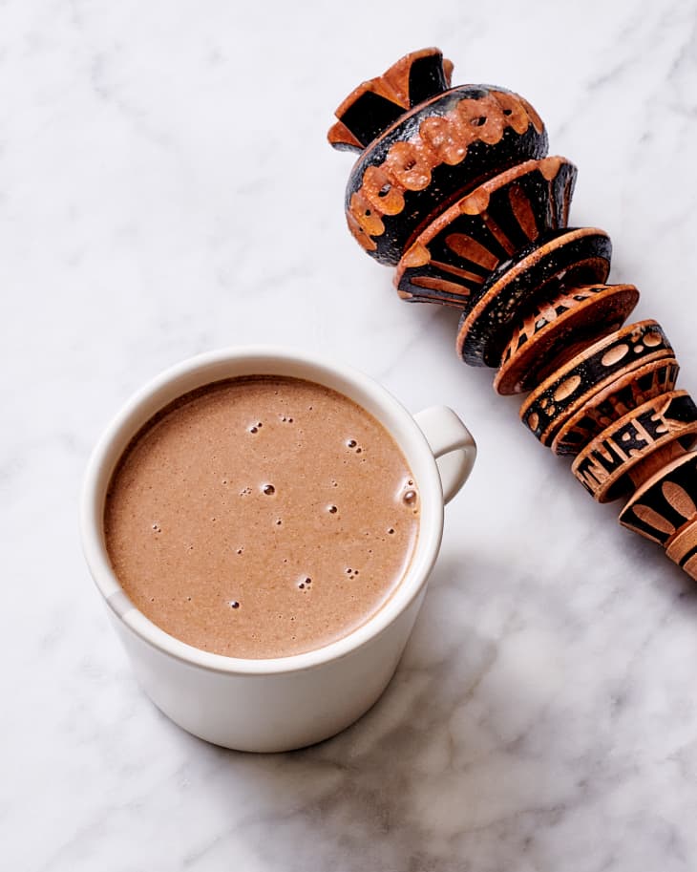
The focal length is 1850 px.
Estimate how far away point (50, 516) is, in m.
0.529
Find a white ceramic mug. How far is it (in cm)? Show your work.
Pixel: (313, 673)
Opposite edges: (224, 745), (345, 367)
Size in the image = sqrt((345 - 224)^2 + (745 - 367)^2) = 397 px
Real size ≈ 10.0 cm
Distance from the camera = focal length * real size / size in the image = 1850 * 10.0 / 397 = 46.6 cm
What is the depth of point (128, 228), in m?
0.561
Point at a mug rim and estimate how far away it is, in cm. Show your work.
Pixel: (321, 376)
Opposite edges: (80, 505), (441, 491)
Size in the image = sqrt((441 - 80)^2 + (505 - 491)^2) = 361 px
Real size ≈ 9.0 cm
Distance from the camera = focal length * real size / size in the image = 1850 * 9.0 / 361 = 46.1 cm
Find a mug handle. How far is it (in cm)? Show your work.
Pixel: (448, 446)
Opposite edges: (435, 406), (460, 487)
Size in the image = sqrt((460 - 435)^2 + (487 - 406)^2) = 85 px
Real size ≈ 2.2 cm
Distance from the camera = focal length * real size / size in the image = 1850 * 2.2 / 85 = 47.9 cm
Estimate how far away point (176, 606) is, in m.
0.453
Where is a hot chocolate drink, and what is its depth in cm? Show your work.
Pixel: (262, 516)
Opposite edges: (107, 533), (416, 501)
Size in the image = sqrt((416 - 107)^2 + (533 - 501)^2) = 311 px
Real size ≈ 7.8 cm
Distance from the camera = focal length * real size / size in the image = 1850 * 7.8 / 311 = 46.4 cm
